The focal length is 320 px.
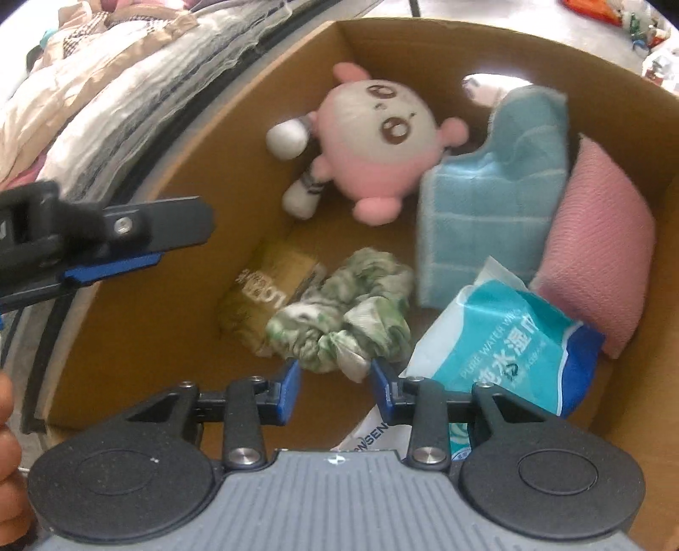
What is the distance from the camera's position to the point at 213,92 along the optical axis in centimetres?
47.0

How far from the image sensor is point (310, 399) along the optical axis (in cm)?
19.5

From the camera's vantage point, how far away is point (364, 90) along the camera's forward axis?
17.7 centimetres

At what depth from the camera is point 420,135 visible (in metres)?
0.179

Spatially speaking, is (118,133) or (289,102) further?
(118,133)

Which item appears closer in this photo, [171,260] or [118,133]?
[171,260]

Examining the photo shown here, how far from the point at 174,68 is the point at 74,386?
0.462 metres

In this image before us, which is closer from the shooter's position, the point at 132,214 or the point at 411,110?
the point at 132,214

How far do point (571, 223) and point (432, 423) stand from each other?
13.3 cm

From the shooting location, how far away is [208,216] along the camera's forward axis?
0.104 m

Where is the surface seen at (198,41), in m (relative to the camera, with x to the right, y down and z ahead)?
(-0.224, -0.398, 0.351)

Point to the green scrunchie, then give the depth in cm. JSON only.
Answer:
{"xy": [343, 318], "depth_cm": 17.6}

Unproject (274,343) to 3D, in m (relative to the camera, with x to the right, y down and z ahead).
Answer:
(-0.039, 0.033, 0.189)

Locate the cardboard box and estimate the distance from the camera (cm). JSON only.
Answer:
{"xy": [127, 321], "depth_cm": 16.6}

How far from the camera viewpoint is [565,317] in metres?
0.122

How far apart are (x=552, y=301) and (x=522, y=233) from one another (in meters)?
0.043

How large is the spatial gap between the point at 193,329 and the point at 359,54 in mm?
250

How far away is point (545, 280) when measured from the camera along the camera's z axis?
0.433 ft

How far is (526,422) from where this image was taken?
0.071 meters

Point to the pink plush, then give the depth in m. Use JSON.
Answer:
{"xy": [377, 140], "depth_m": 0.176}
